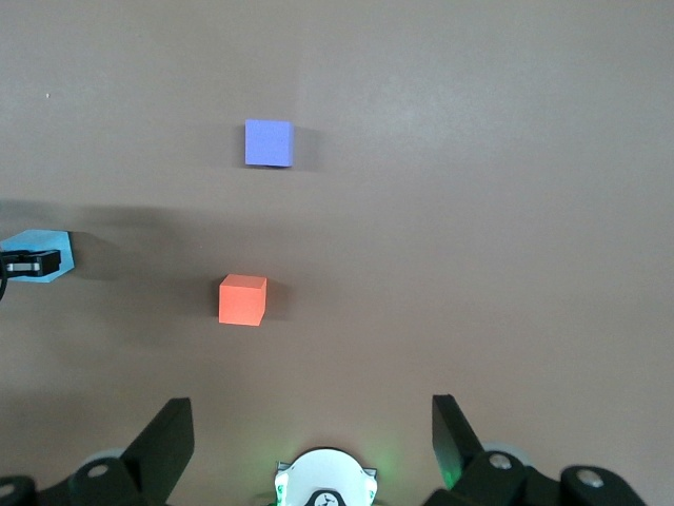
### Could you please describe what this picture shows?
The picture shows a plain greyish-brown surface with an orange-red block and a bluish-purple block on it, a light blue object with a black part at the left edge, and black gripper fingers and a rounded white device at the bottom.

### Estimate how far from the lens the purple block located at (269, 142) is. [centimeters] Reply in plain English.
Seen from the camera, the purple block located at (269, 142) lies at a depth of 56.2 cm.

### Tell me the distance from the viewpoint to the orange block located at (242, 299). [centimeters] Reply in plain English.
The distance between the camera and the orange block located at (242, 299) comes out to 61.4 cm.

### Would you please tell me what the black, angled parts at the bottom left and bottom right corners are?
They appear to be the fingers of the robot's gripper.

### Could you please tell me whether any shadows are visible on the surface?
Yes, soft shadows are visible on the surface, especially towards the left side.

